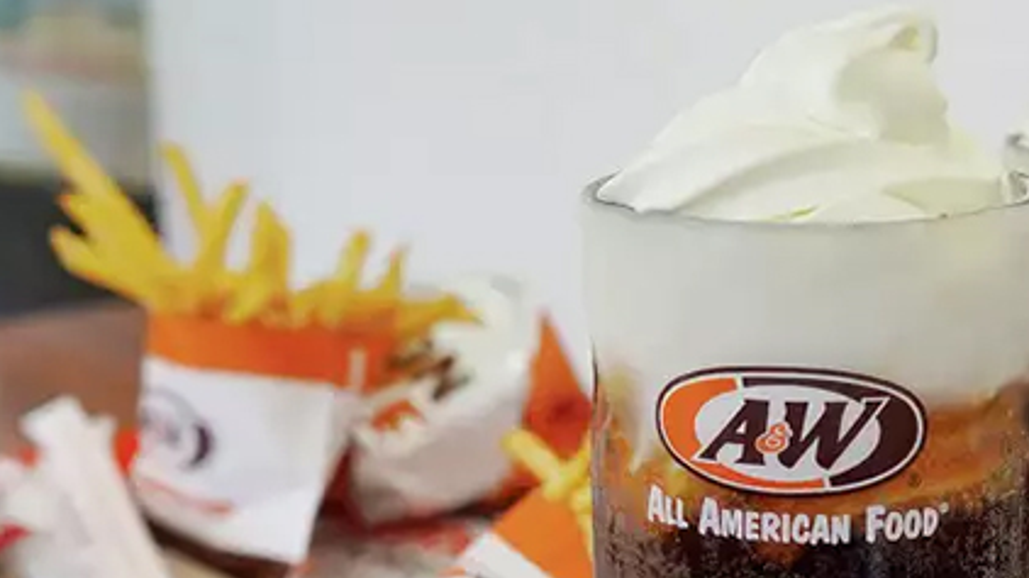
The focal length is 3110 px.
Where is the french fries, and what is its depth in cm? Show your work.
Pixel: (210, 269)
Edges: (64, 196), (459, 318)
Size in pixels = √((459 − 64)² + (318 − 196)²) = 413 px
True size ≈ 10.9 cm
Depth = focal length × true size / size in pixels = 3110 × 10.9 / 413 = 82.1 cm
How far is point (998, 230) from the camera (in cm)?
56.2
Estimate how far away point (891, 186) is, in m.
0.57
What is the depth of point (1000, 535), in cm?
57.9
